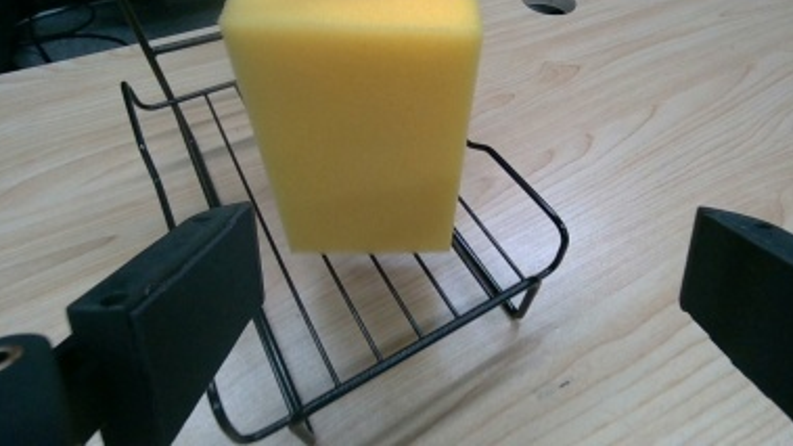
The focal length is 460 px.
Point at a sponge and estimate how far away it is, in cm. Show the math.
Pixel: (358, 101)
Edge pixels: (245, 106), (469, 116)
Size in the image = sqrt((469 - 245)**2 + (116 - 106)**2) = 224 px
True size ~ 6.8 cm
Distance = focal length * true size / size in the image = 460 * 6.8 / 224 = 14.0 cm
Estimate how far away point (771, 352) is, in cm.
7.1
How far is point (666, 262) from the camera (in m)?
0.246
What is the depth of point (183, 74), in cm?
32.1
